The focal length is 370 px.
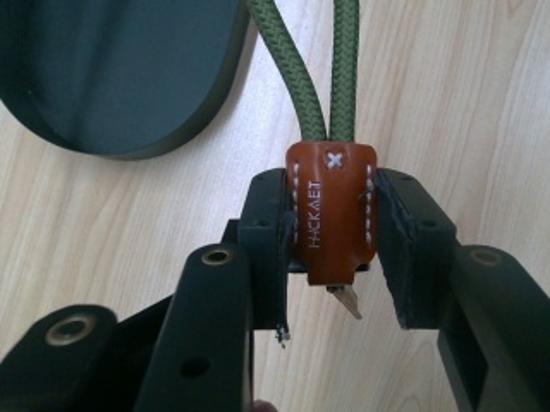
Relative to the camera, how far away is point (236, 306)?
6.5cm

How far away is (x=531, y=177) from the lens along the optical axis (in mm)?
226

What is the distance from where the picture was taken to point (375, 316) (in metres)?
0.24

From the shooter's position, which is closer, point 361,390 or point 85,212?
point 361,390

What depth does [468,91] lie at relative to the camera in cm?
23.2

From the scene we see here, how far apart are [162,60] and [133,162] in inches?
2.79

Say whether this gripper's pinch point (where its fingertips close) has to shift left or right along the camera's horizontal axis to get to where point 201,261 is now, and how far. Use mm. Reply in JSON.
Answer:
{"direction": "left", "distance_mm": 29}

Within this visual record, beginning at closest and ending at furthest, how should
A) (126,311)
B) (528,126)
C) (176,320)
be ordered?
1. (176,320)
2. (528,126)
3. (126,311)

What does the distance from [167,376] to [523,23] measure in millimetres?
286

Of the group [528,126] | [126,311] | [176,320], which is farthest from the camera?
[126,311]

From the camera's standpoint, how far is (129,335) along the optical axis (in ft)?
0.23

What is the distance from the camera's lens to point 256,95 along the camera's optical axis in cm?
25.0

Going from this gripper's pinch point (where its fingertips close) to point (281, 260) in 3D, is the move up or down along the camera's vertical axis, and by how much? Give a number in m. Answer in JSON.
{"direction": "down", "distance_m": 0.017}

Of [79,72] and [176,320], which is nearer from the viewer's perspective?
[176,320]

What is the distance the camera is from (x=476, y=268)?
0.07 m

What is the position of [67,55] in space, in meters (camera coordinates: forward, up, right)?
(0.266, 0.103, -0.140)

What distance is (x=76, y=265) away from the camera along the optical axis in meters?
0.27

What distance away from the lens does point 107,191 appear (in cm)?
26.3

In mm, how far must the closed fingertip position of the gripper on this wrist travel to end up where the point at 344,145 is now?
14

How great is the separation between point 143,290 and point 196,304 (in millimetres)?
211

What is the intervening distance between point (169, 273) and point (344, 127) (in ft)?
0.60

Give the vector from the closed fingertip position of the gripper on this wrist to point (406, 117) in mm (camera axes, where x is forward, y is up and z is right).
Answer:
(130, 53, 72)

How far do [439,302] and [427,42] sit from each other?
0.21m

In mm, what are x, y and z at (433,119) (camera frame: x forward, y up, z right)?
(234, 57, 104)

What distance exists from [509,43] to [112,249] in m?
0.30

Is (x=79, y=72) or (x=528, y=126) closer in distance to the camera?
(x=528, y=126)

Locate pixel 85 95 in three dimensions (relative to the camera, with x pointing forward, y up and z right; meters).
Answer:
(0.264, 0.075, -0.128)
